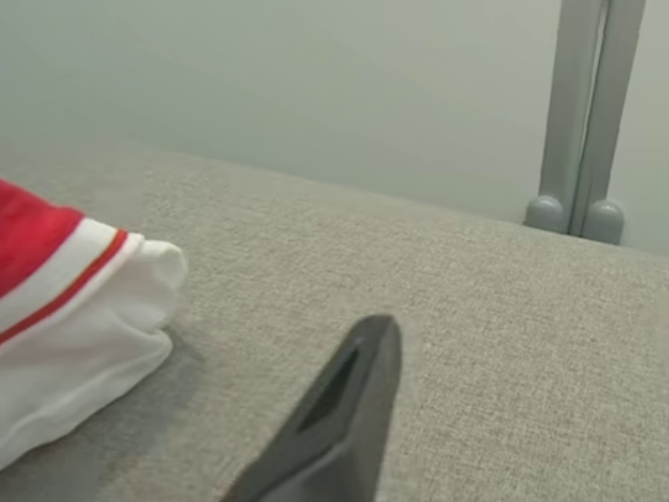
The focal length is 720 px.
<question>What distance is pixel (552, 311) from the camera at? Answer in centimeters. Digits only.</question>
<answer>32</answer>
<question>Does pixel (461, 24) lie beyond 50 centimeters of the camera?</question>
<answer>yes</answer>
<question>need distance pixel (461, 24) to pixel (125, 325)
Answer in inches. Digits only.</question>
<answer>19</answer>
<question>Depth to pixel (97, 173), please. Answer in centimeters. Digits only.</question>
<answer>46</answer>
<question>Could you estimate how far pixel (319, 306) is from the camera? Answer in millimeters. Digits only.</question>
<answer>325</answer>
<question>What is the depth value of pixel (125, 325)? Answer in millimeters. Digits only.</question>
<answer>258</answer>
